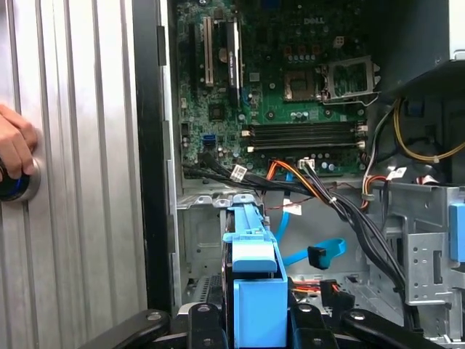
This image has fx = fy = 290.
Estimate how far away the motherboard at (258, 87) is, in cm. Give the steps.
Physical span ≈ 24.7 cm
Opposite edges: (179, 87), (375, 87)
Span in pixels = 375 − 179 = 196 px
Depth = focal length × physical span / span in pixels = 290 × 24.7 / 196 = 36.5 cm
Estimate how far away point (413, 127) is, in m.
0.387
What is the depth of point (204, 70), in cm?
37.3
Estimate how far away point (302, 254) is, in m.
0.290
